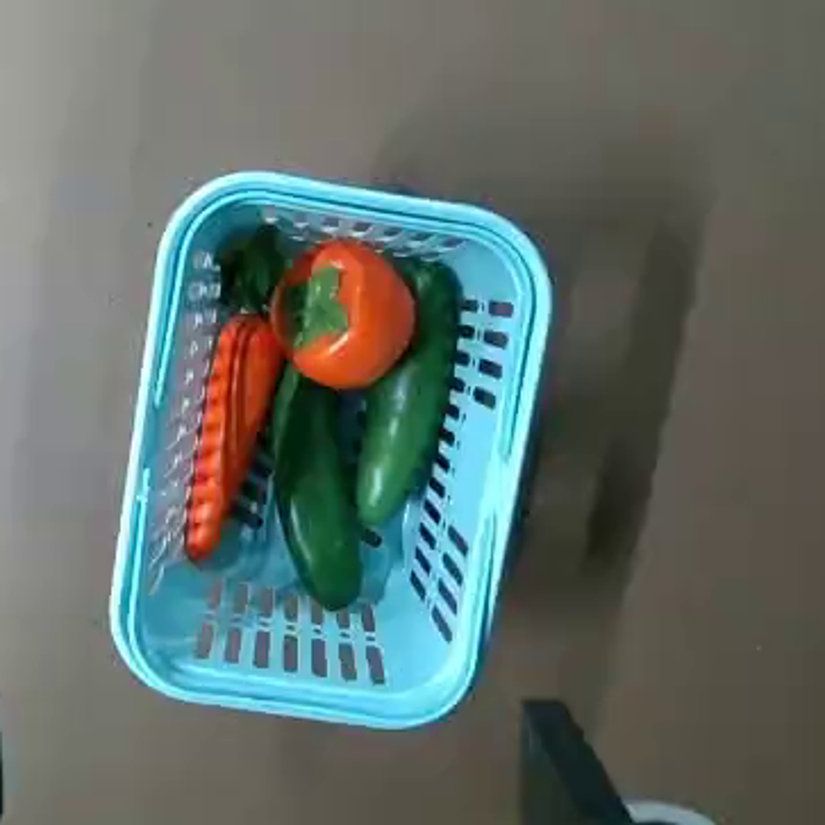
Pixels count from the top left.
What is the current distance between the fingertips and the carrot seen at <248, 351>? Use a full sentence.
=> The carrot seen at <248, 351> sits 0.405 m from the gripper's fingertips.
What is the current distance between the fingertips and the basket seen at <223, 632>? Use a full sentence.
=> The basket seen at <223, 632> sits 0.376 m from the gripper's fingertips.
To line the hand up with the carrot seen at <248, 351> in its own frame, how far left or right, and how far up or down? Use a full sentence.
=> The in-plane displacement from the gripper axis to the carrot seen at <248, 351> amounts to 0.034 m left and 0.038 m up.
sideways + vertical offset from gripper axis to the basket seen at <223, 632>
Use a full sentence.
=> In the end effector's frame, pointing the fingers straight at the basket seen at <223, 632> calls for a shift of 0.046 m left and 0.125 m down.
